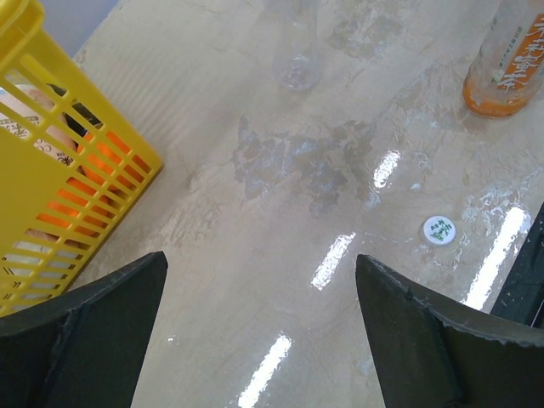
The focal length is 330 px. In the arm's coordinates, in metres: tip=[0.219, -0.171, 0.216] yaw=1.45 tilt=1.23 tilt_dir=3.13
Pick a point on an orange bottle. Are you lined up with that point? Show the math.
Orange bottle: at (505, 76)
Going straight down, the gripper lands at: (324, 302)
Gap right in the picture ≈ 0.180 m
Gap up in the picture ≈ 0.180 m
Picture right, in the arm's axes = (cos(yaw), sin(yaw)) = (cos(1.45), sin(1.45)) = (0.121, 0.993)
Picture up, in the arm's axes = (-sin(yaw), cos(yaw)) = (-0.993, 0.121)
Move = gap right × picture right + gap up × picture up = 0.180 × (0.121, 0.993) + 0.180 × (-0.993, 0.121) = (-0.157, 0.201) m
Target = tip + move = (0.219, -0.171) + (-0.157, 0.201) = (0.062, 0.030) m
Distance to move = √((-0.157)² + 0.201²) = 0.255 m
Lined up (within 0.02 m)? 0.255 ≥ 0.02, so no
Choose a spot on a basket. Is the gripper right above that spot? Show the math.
Basket: at (76, 165)
Going straight down, the gripper lands at: (324, 302)
Gap right in the picture ≈ -0.219 m
Gap up in the picture ≈ 0.125 m
Picture right, in the arm's axes = (cos(yaw), sin(yaw)) = (cos(1.45), sin(1.45)) = (0.121, 0.993)
Picture up, in the arm's axes = (-sin(yaw), cos(yaw)) = (-0.993, 0.121)
Move = gap right × picture right + gap up × picture up = -0.219 × (0.121, 0.993) + 0.125 × (-0.993, 0.121) = (-0.151, -0.202) m
Target = tip + move = (0.219, -0.171) + (-0.151, -0.202) = (0.068, -0.373) m
Distance to move = √((-0.151)² + (-0.202)²) = 0.252 m
Lined up (within 0.02 m)? 0.252 ≥ 0.02, so no
